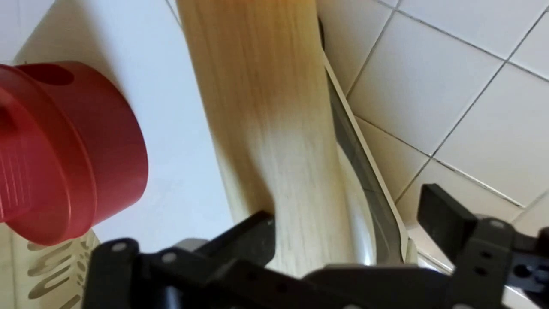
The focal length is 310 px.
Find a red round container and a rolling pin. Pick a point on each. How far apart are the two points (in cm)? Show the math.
Red round container: pixel (75, 166), depth ~ 18.1 cm
Rolling pin: pixel (254, 37), depth ~ 11.2 cm
Offset across the image ~ 11.8 cm
Depth offset = 18.1 - 11.2 = 6.9 cm
Straight-line distance = sqrt(offset across the image**2 + depth offset**2) = sqrt(11.8**2 + 6.9**2) = 13.7 cm
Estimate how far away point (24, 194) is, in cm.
19.9
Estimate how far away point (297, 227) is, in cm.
13.6
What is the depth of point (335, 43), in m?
0.34
